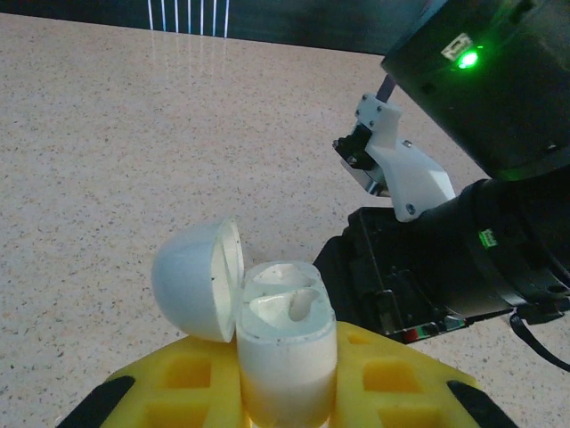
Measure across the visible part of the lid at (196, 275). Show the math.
Actual size ≈ 2.2 cm
Endpoints: (187, 334), (205, 225)
Apparent size = √((205 − 187)² + (334 − 225)²) = 110 px
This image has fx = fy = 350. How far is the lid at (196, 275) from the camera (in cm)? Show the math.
Depth = focal length × actual size ÷ apparent size = 350 × 2.2 ÷ 110 = 7.0 cm
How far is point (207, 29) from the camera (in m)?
0.538
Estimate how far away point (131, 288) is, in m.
0.281
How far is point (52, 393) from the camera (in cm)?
22.9
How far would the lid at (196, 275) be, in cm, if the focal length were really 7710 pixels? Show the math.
Depth = focal length × actual size ÷ apparent size = 7710 × 2.2 ÷ 110 = 154.2 cm
